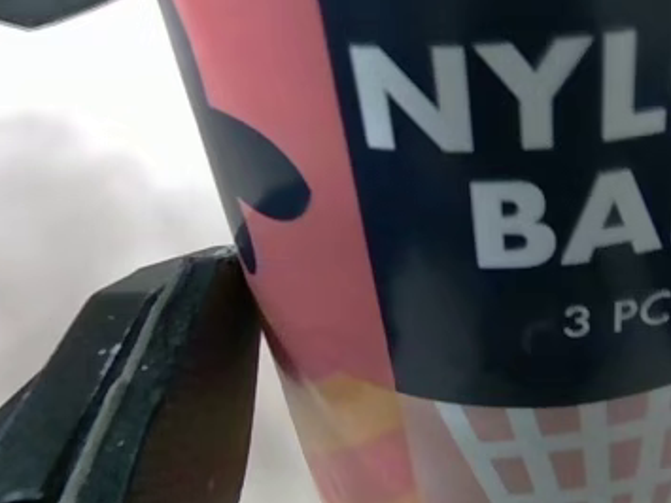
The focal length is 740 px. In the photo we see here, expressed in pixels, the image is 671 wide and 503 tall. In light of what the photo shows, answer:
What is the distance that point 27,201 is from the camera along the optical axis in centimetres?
21.5

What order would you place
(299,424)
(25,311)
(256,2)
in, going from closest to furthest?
(256,2)
(299,424)
(25,311)

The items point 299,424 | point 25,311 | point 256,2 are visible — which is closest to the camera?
point 256,2

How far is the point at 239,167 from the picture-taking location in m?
0.062

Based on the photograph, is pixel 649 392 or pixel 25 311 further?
pixel 25 311

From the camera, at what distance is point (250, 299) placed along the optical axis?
86mm

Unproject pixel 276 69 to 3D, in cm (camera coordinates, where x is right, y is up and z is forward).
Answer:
(-0.4, 1.3, 5.3)

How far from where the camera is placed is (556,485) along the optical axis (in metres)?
0.066

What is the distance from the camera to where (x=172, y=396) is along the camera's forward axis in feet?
0.219

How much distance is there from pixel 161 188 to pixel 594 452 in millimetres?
162

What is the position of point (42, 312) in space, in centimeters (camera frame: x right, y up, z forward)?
(-6.2, -1.3, 17.0)

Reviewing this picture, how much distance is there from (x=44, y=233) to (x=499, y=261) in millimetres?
167

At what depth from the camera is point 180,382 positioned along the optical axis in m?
0.069

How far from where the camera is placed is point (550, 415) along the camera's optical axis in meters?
0.061

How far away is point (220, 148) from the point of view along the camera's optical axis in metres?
0.063

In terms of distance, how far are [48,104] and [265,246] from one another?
0.234 m

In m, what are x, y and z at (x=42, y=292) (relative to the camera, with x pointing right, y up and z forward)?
(-0.065, -0.009, 0.177)

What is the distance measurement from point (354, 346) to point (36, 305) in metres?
0.128

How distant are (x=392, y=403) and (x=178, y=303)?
0.023 meters

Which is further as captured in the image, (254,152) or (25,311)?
(25,311)

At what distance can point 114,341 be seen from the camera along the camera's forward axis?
0.070 m
